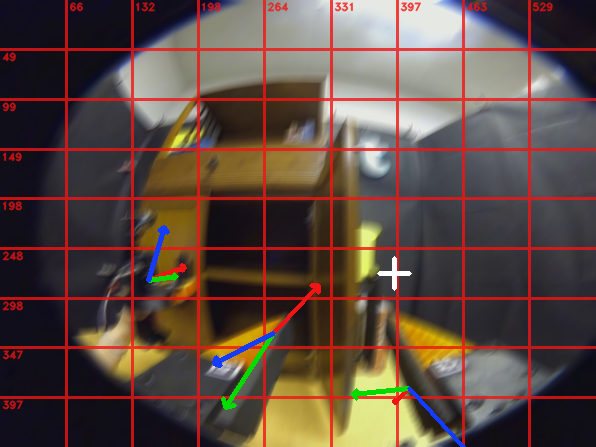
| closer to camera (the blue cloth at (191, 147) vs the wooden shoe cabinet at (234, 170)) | the wooden shoe cabinet |
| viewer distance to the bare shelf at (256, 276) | 46.5cm |
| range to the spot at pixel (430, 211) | 92.4cm |
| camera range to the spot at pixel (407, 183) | 104.7cm |
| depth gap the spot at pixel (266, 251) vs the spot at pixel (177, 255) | 35.1cm |
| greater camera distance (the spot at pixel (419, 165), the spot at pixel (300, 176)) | the spot at pixel (419, 165) |
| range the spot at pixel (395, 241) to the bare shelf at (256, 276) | 82.8cm |
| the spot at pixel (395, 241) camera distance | 99.4cm |
